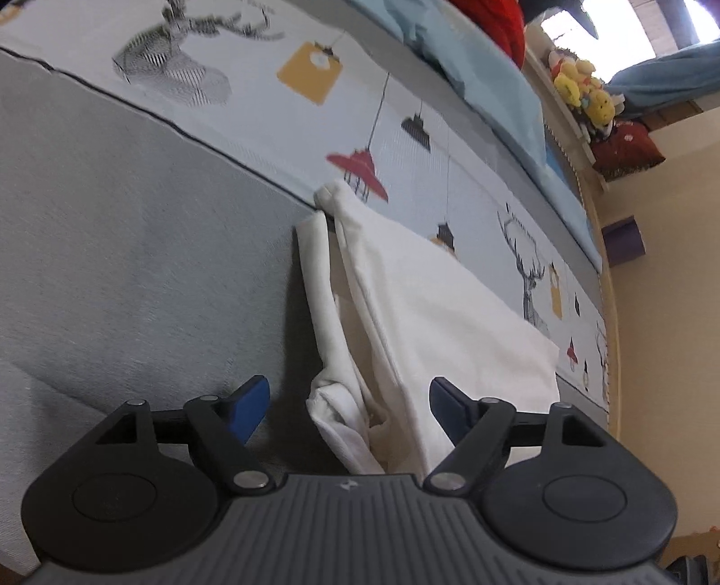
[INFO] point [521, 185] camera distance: 63cm
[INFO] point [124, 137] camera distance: 18cm
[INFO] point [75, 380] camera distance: 14cm
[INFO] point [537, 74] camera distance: 91cm
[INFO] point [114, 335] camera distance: 16cm
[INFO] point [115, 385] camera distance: 16cm
